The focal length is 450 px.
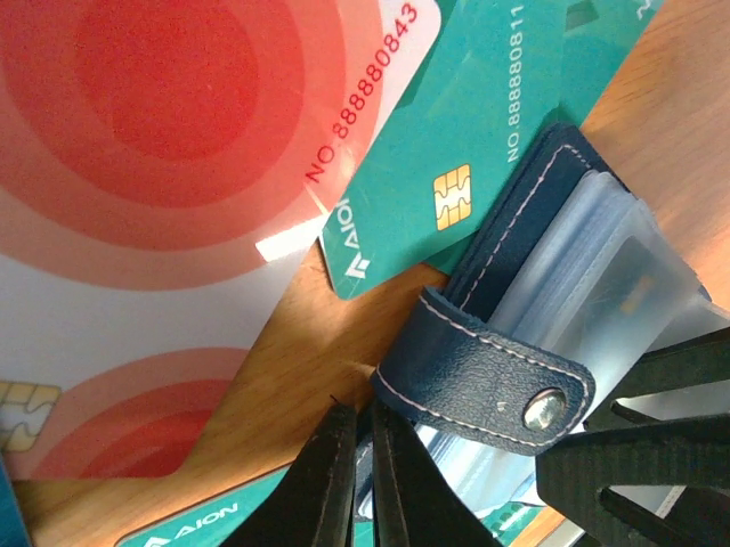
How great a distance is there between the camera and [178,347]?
0.065m

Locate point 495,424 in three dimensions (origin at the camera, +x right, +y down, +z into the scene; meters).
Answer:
(0.026, 0.029, 0.085)

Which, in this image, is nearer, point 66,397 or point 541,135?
point 66,397

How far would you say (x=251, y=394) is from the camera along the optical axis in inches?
3.12

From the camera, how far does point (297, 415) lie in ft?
0.288

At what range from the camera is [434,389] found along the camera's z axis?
0.080 m

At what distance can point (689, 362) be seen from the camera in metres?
0.130

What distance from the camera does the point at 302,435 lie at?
92mm

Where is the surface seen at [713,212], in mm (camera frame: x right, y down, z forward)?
(125, -21, 157)

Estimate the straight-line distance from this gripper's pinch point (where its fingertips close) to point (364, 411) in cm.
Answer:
0.4

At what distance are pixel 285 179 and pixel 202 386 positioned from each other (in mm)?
36

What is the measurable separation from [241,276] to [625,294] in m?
0.089

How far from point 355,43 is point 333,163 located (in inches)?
0.63

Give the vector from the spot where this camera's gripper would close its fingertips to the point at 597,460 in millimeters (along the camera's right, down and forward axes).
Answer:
(52, 9, 4)

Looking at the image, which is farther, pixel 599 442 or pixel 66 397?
pixel 599 442

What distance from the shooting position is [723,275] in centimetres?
19.7

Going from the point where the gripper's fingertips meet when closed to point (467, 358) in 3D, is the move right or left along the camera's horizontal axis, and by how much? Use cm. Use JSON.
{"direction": "right", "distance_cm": 1.8}

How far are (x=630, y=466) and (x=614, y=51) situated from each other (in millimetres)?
86

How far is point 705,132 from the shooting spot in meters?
0.126

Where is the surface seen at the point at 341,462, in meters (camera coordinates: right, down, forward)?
(-0.003, 0.031, 0.072)

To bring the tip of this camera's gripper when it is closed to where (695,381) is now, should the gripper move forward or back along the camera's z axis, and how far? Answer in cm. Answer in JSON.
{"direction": "forward", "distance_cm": 3.4}

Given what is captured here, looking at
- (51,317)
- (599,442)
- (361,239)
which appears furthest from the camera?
(599,442)

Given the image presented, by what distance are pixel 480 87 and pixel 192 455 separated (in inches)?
3.15

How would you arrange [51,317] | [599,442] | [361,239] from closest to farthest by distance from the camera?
[51,317] < [361,239] < [599,442]

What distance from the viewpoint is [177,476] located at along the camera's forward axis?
3.10 inches

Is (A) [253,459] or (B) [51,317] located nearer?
(B) [51,317]
